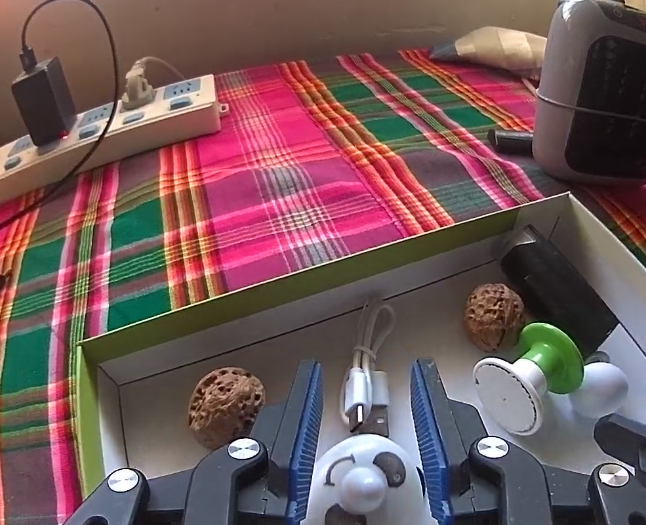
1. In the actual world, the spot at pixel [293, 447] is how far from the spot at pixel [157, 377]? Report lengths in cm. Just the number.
10.5
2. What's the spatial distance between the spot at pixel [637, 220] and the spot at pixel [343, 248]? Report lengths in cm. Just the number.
20.5
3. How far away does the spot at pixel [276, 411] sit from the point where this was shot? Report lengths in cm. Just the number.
9.6
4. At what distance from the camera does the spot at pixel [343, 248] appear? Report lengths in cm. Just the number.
21.0
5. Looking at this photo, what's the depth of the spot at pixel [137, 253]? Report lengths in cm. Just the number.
21.6
